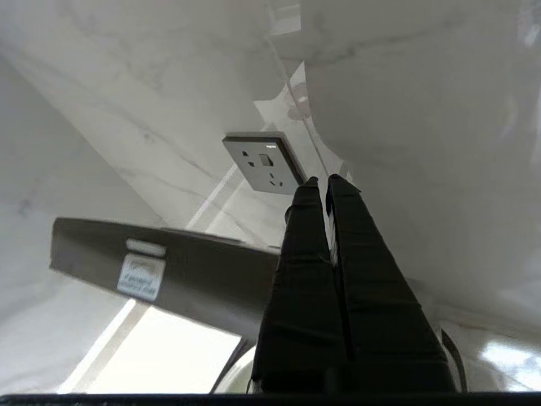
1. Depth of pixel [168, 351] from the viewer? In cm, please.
70 centimeters
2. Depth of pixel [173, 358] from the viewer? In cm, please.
68 centimeters
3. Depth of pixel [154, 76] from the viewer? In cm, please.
46 centimeters
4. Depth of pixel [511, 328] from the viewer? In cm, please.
45 centimeters
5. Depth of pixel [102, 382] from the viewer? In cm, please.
73 centimeters
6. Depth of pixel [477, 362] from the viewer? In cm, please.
45 centimeters
